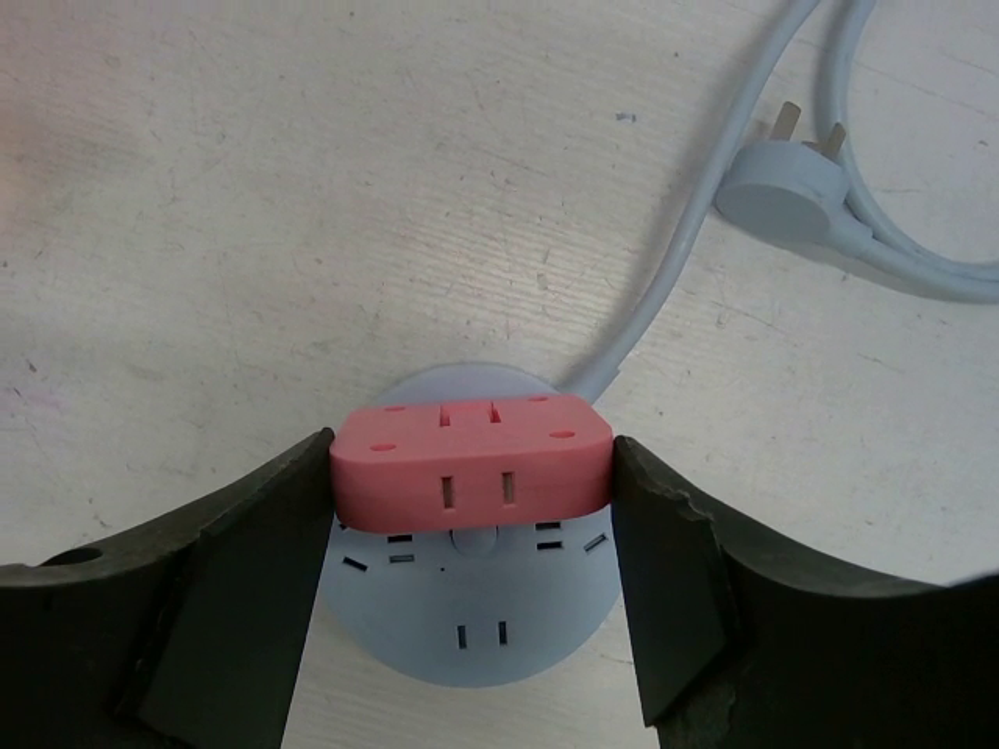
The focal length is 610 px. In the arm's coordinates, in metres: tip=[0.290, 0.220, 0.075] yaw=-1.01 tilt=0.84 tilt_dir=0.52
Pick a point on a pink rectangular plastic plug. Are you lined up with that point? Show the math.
Pink rectangular plastic plug: pixel (469, 456)
Going straight down, the gripper lands at: (474, 451)
Offset right in the image ~ -0.001 m
Offset up in the image ~ 0.003 m
Image right, in the arm's axes = (cos(yaw), sin(yaw)) = (cos(-1.01), sin(-1.01)) = (0.532, -0.847)
Image up, in the arm's axes = (-sin(yaw), cos(yaw)) = (0.847, 0.532)
Move = offset right * image right + offset up * image up = -0.001 * (0.532, -0.847) + 0.003 * (0.847, 0.532) = (0.002, 0.002) m
New position = tip + move = (0.290, 0.220) + (0.002, 0.002) = (0.292, 0.222) m
Length of the move = sqrt(0.002**2 + 0.002**2) = 0.003 m
Lined up (within 0.02 m)? 0.003 < 0.02, so yes
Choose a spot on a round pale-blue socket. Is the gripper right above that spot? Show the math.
Round pale-blue socket: pixel (523, 612)
Going straight down, the gripper lands at: (474, 451)
Offset right in the image ~ 0.015 m
Offset up in the image ~ -0.058 m
Image right, in the arm's axes = (cos(yaw), sin(yaw)) = (cos(-1.01), sin(-1.01)) = (0.532, -0.847)
Image up, in the arm's axes = (-sin(yaw), cos(yaw)) = (0.847, 0.532)
Move = offset right * image right + offset up * image up = 0.015 * (0.532, -0.847) + (-0.058) * (0.847, 0.532) = (-0.041, -0.044) m
New position = tip + move = (0.290, 0.220) + (-0.041, -0.044) = (0.249, 0.176) m
Length of the move = sqrt((-0.041)**2 + (-0.044)**2) = 0.060 m
Lined up (within 0.02 m)? 0.060 >= 0.02, so no
